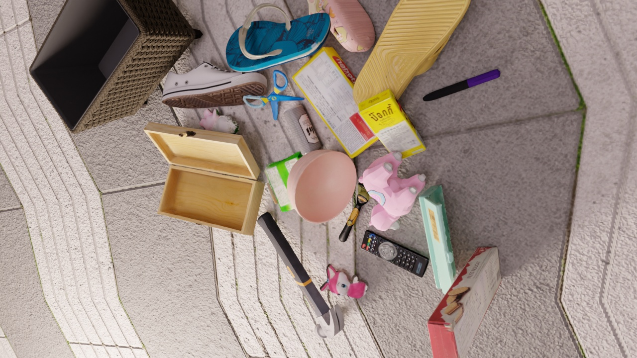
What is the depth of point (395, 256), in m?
0.918
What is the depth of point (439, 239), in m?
0.789
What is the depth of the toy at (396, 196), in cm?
85.8
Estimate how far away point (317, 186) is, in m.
0.865
